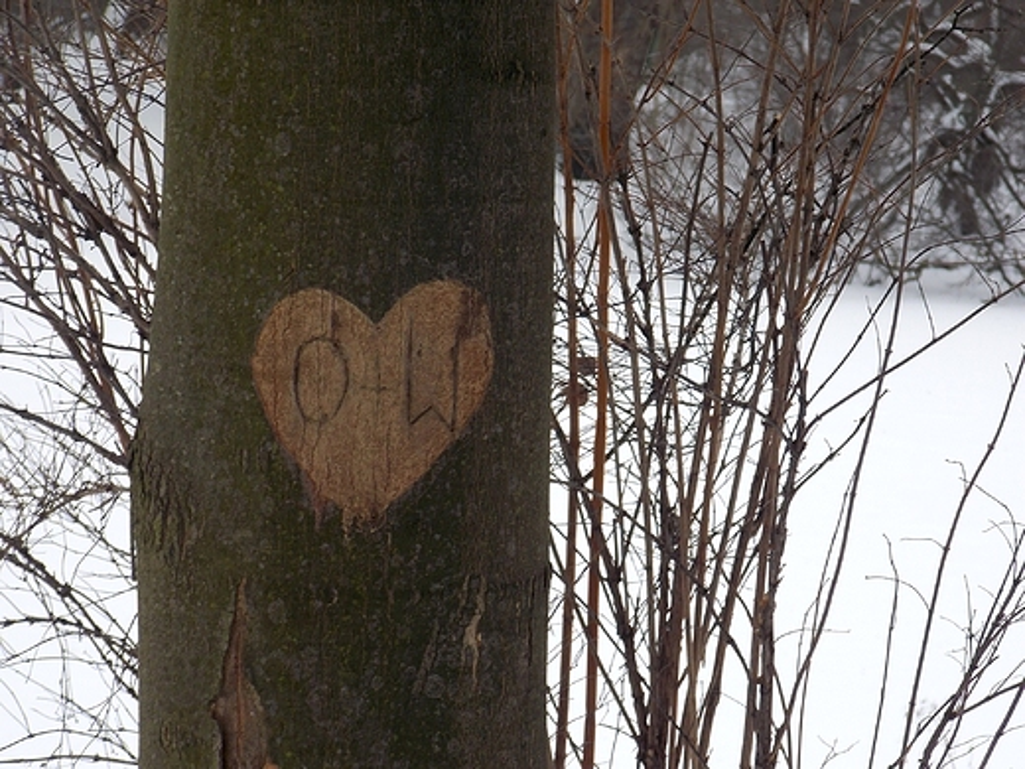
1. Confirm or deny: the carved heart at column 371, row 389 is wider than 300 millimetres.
Nope.
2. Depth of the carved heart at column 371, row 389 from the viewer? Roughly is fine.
Its depth is about 128 centimetres.
